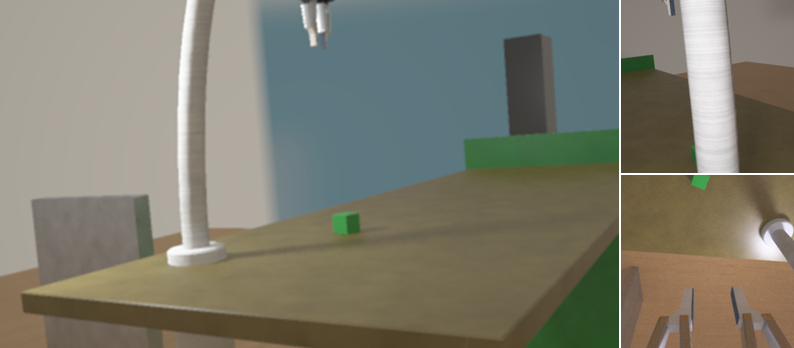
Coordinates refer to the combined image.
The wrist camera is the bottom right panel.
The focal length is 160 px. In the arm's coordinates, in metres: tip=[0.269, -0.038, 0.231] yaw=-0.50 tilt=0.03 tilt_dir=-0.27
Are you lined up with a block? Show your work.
Block: at (700, 178)
Going straight down, the gripper lands at: (698, 187)
Gap right in the picture ~ 0.003 m
Gap up in the picture ~ 0.029 m
Picture right, in the arm's axes = (cos(yaw), sin(yaw)) = (cos(-0.50), sin(-0.50)) = (0.878, -0.479)
Picture up, in the arm's axes = (-sin(yaw), cos(yaw)) = (0.479, 0.878)
Move = gap right * picture right + gap up * picture up = 0.003 * (0.878, -0.479) + 0.029 * (0.479, 0.878) = (0.017, 0.024) m
New position = tip + move = (0.269, -0.038) + (0.017, 0.024) = (0.286, -0.014) m
Length of the move = sqrt(0.017**2 + 0.024**2) = 0.029 m
Lined up (within 0.02 m)? 0.029 >= 0.02, so no
